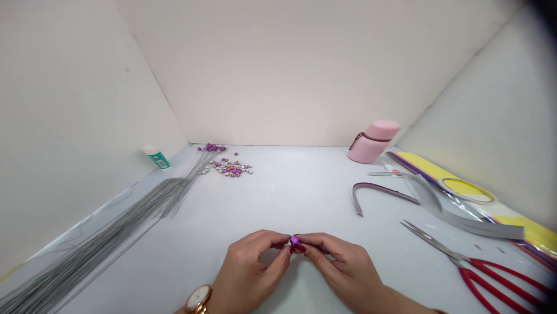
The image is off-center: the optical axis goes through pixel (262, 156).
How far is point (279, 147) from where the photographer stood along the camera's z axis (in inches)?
19.99

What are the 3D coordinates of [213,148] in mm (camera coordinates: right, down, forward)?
(-171, -39, 477)

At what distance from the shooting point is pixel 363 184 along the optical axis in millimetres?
341

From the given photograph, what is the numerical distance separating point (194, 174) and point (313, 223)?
324 mm

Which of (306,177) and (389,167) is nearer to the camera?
(306,177)

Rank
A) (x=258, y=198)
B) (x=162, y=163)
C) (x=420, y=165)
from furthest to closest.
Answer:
(x=420, y=165), (x=162, y=163), (x=258, y=198)

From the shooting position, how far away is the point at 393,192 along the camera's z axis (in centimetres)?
32.9

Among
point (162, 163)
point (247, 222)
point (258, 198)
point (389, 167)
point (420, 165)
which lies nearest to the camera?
point (247, 222)

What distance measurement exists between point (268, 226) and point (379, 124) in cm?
42.6

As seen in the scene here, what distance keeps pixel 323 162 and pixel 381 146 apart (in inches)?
6.63

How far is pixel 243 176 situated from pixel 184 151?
9.99 inches

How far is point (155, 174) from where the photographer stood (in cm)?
37.2

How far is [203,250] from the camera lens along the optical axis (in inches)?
8.78

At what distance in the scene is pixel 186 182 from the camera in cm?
34.8

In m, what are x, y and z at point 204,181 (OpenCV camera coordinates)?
(-0.151, 0.084, 0.353)

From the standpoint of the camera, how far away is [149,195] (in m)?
0.310

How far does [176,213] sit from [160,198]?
0.218ft

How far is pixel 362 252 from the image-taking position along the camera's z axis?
6.40 inches

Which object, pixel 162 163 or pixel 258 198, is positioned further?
pixel 162 163

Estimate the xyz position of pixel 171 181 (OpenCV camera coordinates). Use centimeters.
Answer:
(-23.4, 8.4, 34.9)

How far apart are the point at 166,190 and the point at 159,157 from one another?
0.118 metres

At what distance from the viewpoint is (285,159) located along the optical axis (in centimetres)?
44.0
